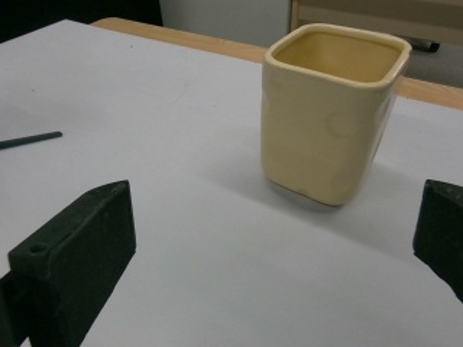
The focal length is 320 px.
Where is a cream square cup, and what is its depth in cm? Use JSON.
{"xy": [330, 114], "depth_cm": 19.0}
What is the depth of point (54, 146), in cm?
31.3
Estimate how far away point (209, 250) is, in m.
0.223
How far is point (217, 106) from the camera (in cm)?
35.8
